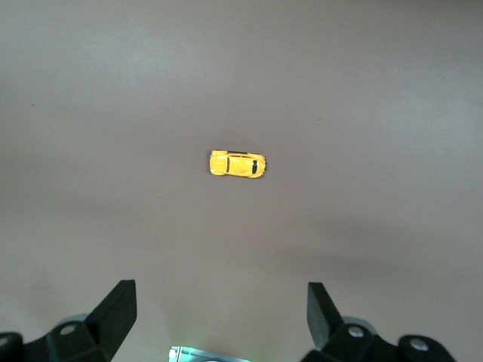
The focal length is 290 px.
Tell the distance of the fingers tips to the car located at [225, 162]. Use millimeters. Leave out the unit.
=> 400
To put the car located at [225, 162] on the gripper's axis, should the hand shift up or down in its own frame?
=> up
